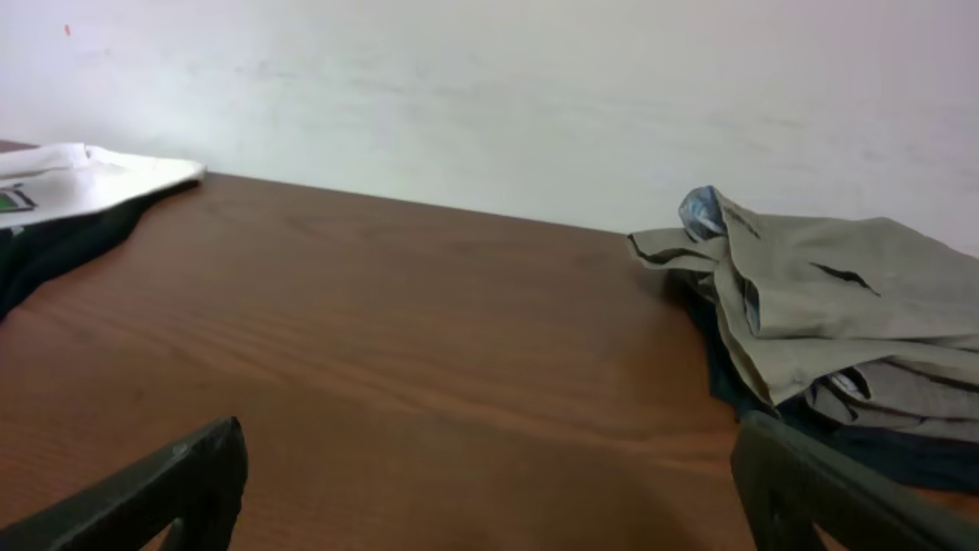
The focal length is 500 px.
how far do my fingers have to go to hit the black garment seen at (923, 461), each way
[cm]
right by 26.9 / down by 16.0 / forward by 15.8
